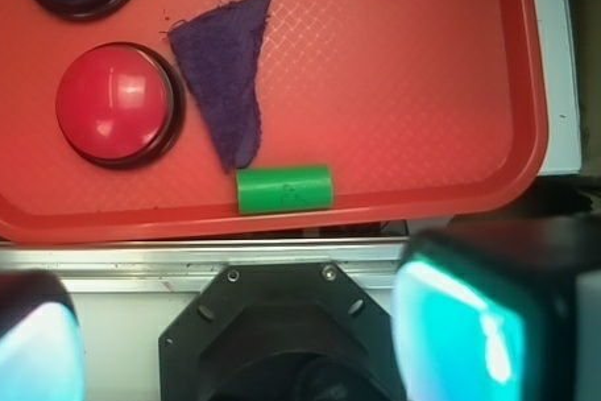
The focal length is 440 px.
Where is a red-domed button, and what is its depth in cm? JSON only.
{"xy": [116, 103], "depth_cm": 27.2}
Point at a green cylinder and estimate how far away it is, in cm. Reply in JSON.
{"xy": [284, 190], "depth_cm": 28.3}
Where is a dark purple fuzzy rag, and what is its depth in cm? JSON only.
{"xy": [226, 78], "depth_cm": 28.9}
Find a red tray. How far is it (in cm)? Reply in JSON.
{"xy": [410, 137], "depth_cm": 30.6}
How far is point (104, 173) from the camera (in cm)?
29.9
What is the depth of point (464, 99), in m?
0.310
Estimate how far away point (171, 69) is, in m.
0.294
